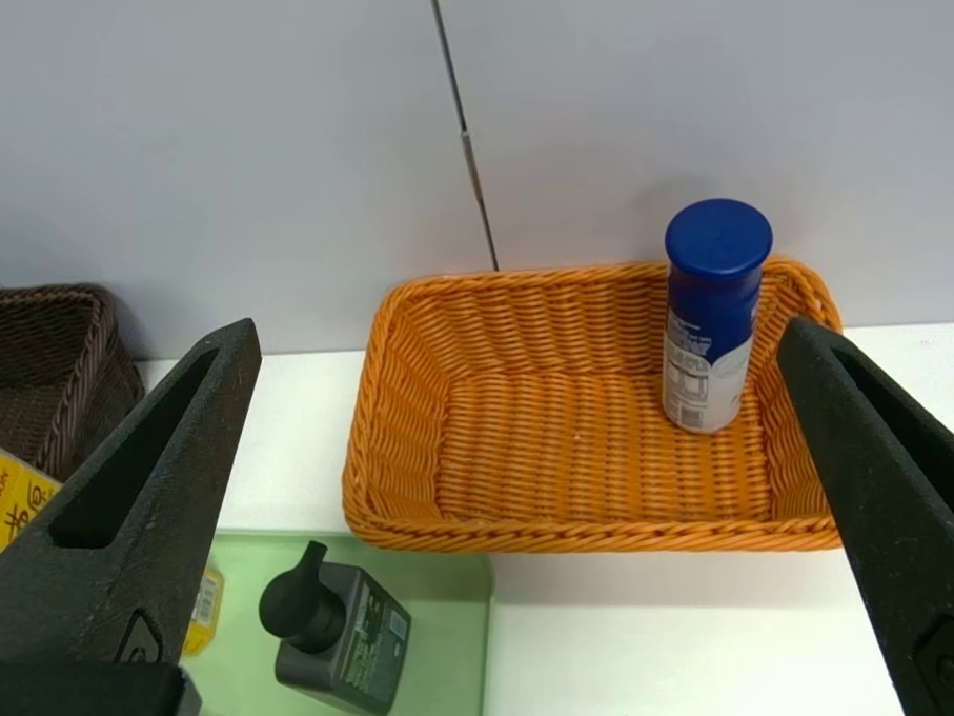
(1) Should someone behind the camera, looking the same way, grab the blue-capped bottle @ x=716, y=240 with their right or left hand to avoid reaching across their body?
Solution: right
(2) Viewed from the camera, which direction does the blue-capped bottle @ x=716, y=240 move if it trades places with the dark bottle @ x=332, y=614: right or left?
Solution: left
(3) Which of the dark bottle @ x=332, y=614 or the blue-capped bottle @ x=716, y=240 leaves more empty space between itself and the bottom of the image?
Solution: the blue-capped bottle
